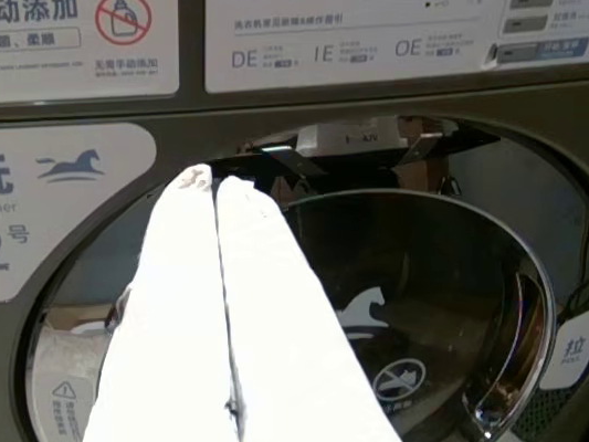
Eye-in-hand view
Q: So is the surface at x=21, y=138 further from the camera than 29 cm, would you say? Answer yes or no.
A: yes
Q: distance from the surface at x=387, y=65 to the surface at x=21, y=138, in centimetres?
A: 23.4 cm
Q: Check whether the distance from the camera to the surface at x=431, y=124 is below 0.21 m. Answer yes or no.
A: no
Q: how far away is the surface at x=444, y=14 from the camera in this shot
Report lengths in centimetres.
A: 46.5 cm
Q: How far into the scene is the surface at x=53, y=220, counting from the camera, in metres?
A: 0.484 m
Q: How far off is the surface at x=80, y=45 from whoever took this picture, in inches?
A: 16.3 in
